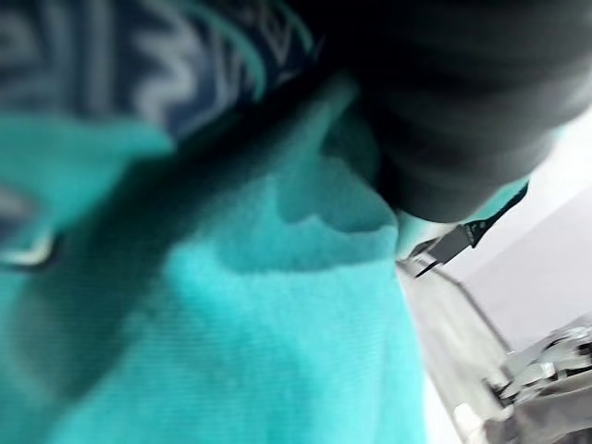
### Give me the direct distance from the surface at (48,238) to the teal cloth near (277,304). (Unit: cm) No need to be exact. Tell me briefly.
approx 7cm

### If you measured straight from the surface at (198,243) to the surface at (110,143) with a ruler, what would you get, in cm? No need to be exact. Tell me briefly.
Looks like 4cm.

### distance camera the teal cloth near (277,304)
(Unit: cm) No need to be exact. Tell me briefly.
It's about 6cm away.

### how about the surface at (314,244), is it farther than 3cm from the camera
Yep.

